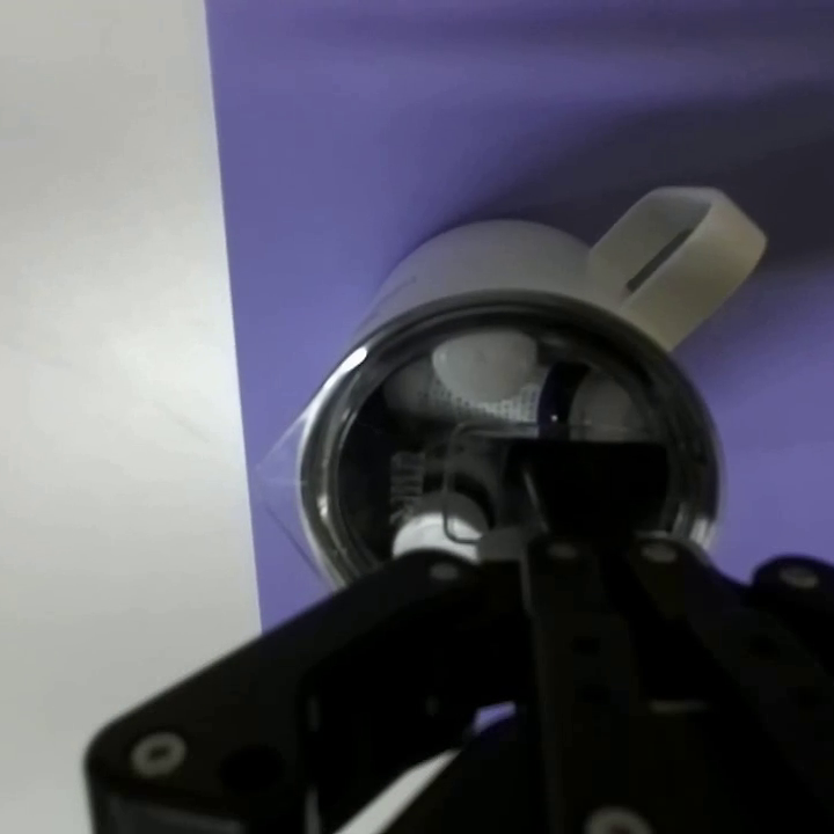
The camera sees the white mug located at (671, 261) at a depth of 0.166 m.
